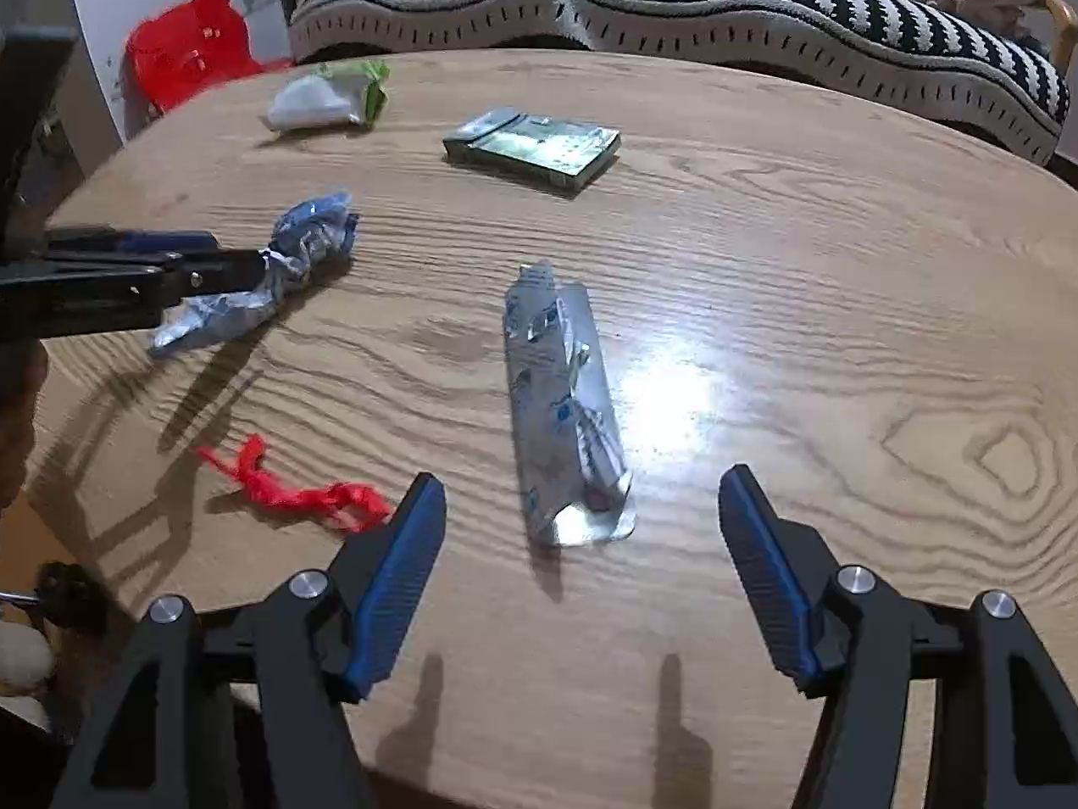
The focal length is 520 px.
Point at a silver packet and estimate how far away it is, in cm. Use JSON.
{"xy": [575, 474], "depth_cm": 15.0}
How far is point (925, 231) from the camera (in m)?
0.276
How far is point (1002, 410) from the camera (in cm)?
19.0
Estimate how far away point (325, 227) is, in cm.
23.4
